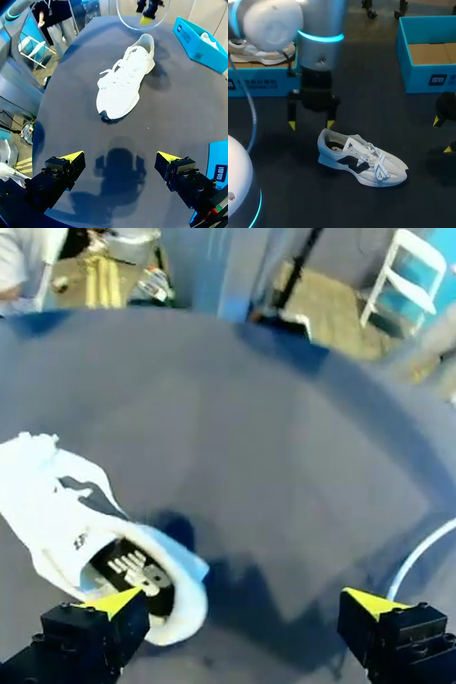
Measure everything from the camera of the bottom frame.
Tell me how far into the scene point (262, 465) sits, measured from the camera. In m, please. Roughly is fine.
The depth is 0.32 m.
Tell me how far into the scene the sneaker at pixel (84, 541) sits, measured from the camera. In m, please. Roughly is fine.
The depth is 0.17 m.
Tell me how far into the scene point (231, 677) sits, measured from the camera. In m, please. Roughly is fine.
The depth is 0.23 m.
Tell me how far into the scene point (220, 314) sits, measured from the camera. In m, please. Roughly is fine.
The depth is 0.70 m.
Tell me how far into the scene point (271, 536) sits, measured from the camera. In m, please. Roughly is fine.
The depth is 0.29 m.
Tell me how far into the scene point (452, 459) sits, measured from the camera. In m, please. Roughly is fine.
The depth is 0.38 m.
